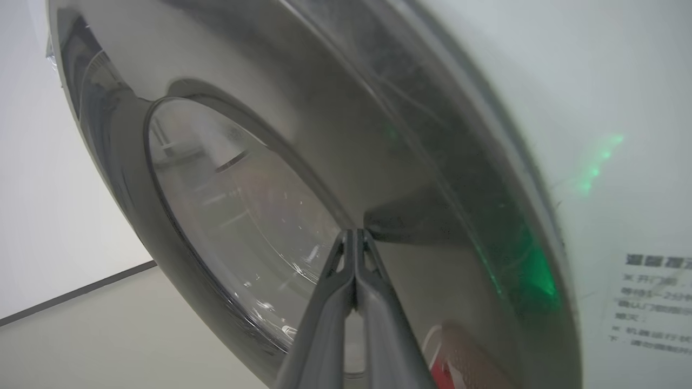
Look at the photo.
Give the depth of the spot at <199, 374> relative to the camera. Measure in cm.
70.1
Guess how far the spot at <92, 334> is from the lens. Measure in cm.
88.0
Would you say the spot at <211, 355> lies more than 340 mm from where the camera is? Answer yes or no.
Yes
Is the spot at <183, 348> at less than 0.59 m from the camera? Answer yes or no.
No
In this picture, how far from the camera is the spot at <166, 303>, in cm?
98.5
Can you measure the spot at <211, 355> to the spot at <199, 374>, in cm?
5.4
